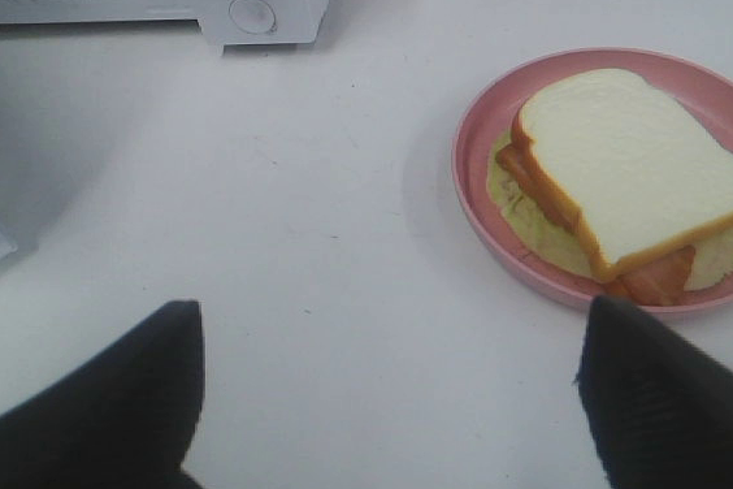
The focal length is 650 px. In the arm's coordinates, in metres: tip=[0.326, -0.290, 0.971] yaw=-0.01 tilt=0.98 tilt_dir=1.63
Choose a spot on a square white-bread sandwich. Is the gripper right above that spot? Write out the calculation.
Square white-bread sandwich: at (633, 169)
Going straight down, the gripper lands: below the image
Offset right in the image ≈ 0.124 m
Offset up in the image ≈ 0.175 m
Image right, in the arm's axes = (cos(yaw), sin(yaw)) = (cos(-0.01), sin(-0.01)) = (1.000, -0.010)
Image up, in the arm's axes = (-sin(yaw), cos(yaw)) = (0.010, 1.000)
Move = offset right × image right + offset up × image up = 0.124 × (1.000, -0.010) + 0.175 × (0.010, 1.000) = (0.126, 0.174) m
New position = tip + move = (0.326, -0.290) + (0.126, 0.174) = (0.452, -0.116) m
Length of the move = √(0.126² + 0.174²) = 0.215 m
Lined up (within 0.02 m)? 0.215 ≥ 0.02, so no
